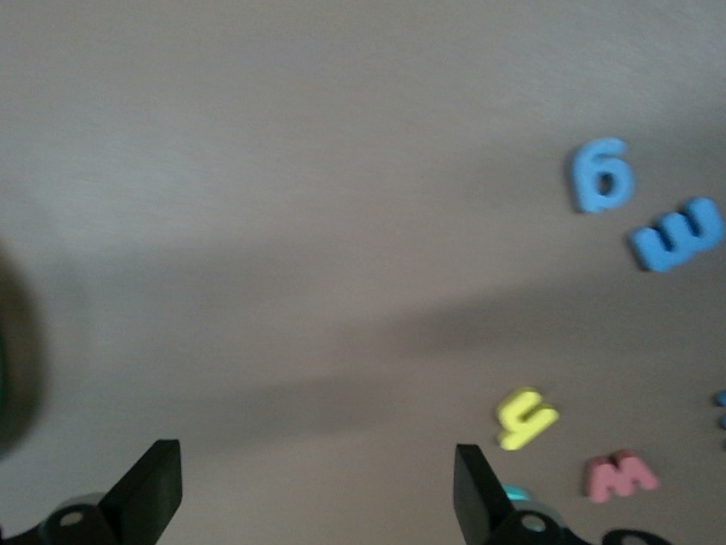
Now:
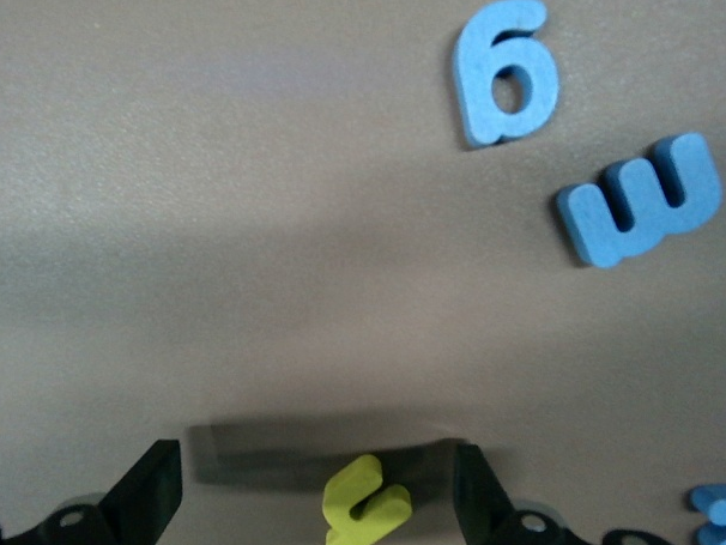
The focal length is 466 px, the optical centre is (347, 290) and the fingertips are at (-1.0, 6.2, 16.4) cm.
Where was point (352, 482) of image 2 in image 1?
[520, 401]
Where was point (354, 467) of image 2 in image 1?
[518, 393]
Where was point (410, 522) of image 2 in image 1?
[560, 421]
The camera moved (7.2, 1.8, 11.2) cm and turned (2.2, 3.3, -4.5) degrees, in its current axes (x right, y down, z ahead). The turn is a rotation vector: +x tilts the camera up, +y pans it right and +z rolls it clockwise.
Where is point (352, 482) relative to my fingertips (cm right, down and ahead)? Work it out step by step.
Same point in image 1: (520, 401)
Lens distortion: small
Corrected for the turn = (520, 401) rotated by (-2.2, -3.3, 4.5) degrees = (482, 430)
Parallax in x = 482 - 352 = 130 px
Pixels from centre = 482 - 347 = 135 px
Depth = (focal length × move right - pixels from centre × move ahead) / parallax = (466 × 7.2 - 135 × 11.2) / 130 = (3355.2 - 1512) / 130 = 1843.2 / 130 = 14.2 cm
Right of the camera = (x - centre x) × depth / focal length = (352 - 347) × 14.2 / 466 = 0.2 cm
Down from the camera = (y - centre y) × depth / focal length = (482 - 290) × 14.2 / 466 = 5.9 cm
Offset = (right, down, depth) - fingertips = (0.2, 5.9, 14.2) - (-1.0, 6.2, 16.4) = (1.2, -0.3, -2.2) cm
Between the fingers? yes
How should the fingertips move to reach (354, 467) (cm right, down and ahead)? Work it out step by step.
Same point in image 1: (518, 393)
Lens distortion: small
Corrected for the turn = (518, 393) rotated by (-2.2, -3.3, 4.5) degrees = (481, 422)
Parallax in x = 481 - 354 = 127 px
Pixels from centre = 481 - 347 = 134 px
Depth = (focal length × move right - pixels from centre × move ahead) / parallax = (466 × 7.2 - 134 × 11.2) / 127 = (3355.2 - 1500.8) / 127 = 1854.4 / 127 = 14.6 cm
Right of the camera = (x - centre x) × depth / focal length = (354 - 347) × 14.6 / 466 = 0.2 cm
Down from the camera = (y - centre y) × depth / focal length = (467 - 290) × 14.6 / 466 = 5.5 cm
Offset = (right, down, depth) - fingertips = (0.2, 5.5, 14.6) - (-1.0, 6.2, 16.4) = (1.2, -0.7, -1.8) cm
Between the fingers? yes
